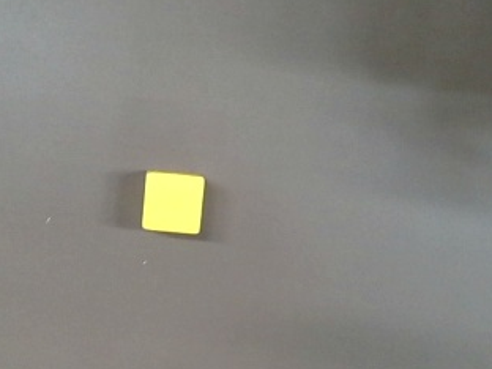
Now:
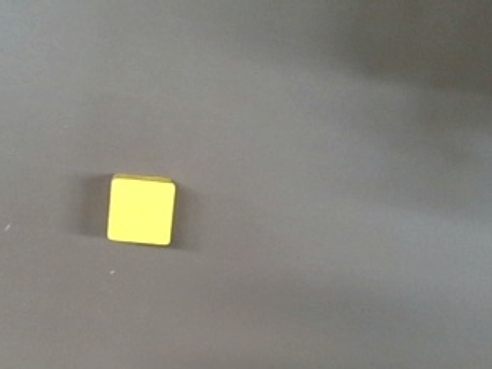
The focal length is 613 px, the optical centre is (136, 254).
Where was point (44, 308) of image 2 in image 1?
[81, 296]
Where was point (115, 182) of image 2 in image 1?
[150, 175]
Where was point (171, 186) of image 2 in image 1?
[201, 180]
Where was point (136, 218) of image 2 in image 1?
[168, 209]
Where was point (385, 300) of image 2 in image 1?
[402, 290]
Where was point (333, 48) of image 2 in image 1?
[350, 53]
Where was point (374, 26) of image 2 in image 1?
[388, 33]
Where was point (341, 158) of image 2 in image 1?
[359, 155]
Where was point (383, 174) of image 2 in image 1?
[399, 170]
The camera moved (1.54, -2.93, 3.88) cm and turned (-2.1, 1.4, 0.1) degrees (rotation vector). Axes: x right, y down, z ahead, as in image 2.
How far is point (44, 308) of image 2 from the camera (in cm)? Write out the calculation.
In image 1: (81, 296)
Lens distortion: small
Without the rotation = (81, 296) rotated by (2.1, -1.4, -0.1) degrees = (66, 274)
Parallax in y = 274 - 308 = -34 px
Pixels from centre = 274 - 254 = 20 px
Depth = (focal length * move down - pixels from centre * move ahead) / parallax = (613 * (-2.93) - 20 * 3.88) / (-34) = (-1796.09 - 77.6) / (-34) = -1873.69 / (-34) = 55.1 cm
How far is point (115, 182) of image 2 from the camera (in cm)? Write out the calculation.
In image 1: (150, 175)
Lens distortion: small
Without the rotation = (150, 175) rotated by (2.1, -1.4, -0.1) degrees = (135, 152)
Parallax in y = 152 - 182 = -30 px
Pixels from centre = 152 - 254 = -102 px
Depth = (focal length * move down - pixels from centre * move ahead) / parallax = (613 * (-2.93) - (-102) * 3.88) / (-30) = (-1796.09 - (-395.76)) / (-30) = -1400.33 / (-30) = 46.7 cm
